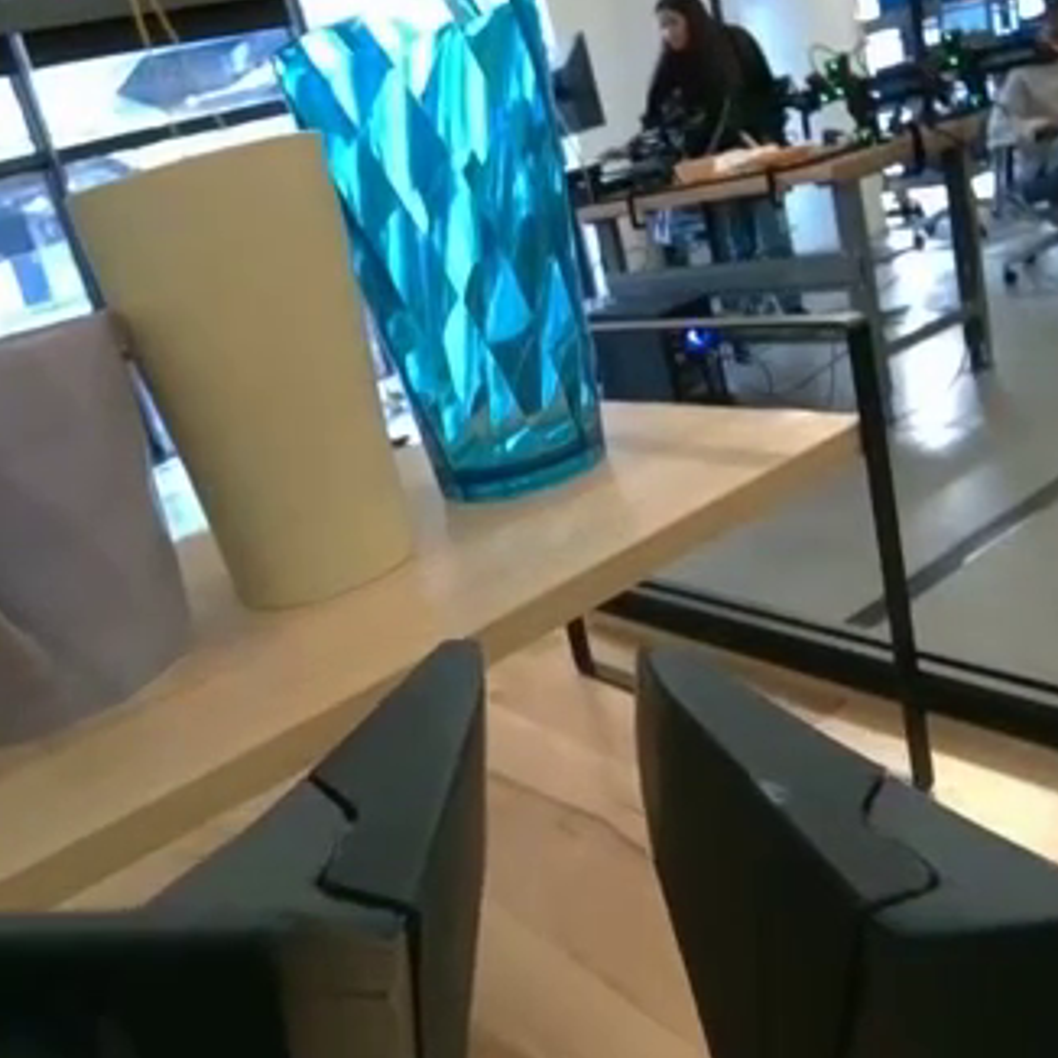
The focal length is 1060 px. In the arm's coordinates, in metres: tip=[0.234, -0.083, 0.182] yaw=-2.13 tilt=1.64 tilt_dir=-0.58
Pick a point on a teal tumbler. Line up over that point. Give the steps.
Teal tumbler: pixel (413, 86)
Where the gripper would land: below the picture
Offset right in the picture ≈ -0.012 m
Offset up in the picture ≈ 0.239 m
Picture right, in the arm's axes = (cos(yaw), sin(yaw)) = (cos(-2.13), sin(-2.13)) = (-0.531, -0.848)
Picture up, in the arm's axes = (-sin(yaw), cos(yaw)) = (0.848, -0.531)
Move = offset right * picture right + offset up * picture up = -0.012 * (-0.531, -0.848) + 0.239 * (0.848, -0.531) = (0.209, -0.117) m
Target = tip + move = (0.234, -0.083) + (0.209, -0.117) = (0.443, -0.200) m
Distance to move = sqrt(0.209^2 + (-0.117)^2) = 0.240 m
Lined up before the move (within 0.02 m)? 0.240 >= 0.02, so no
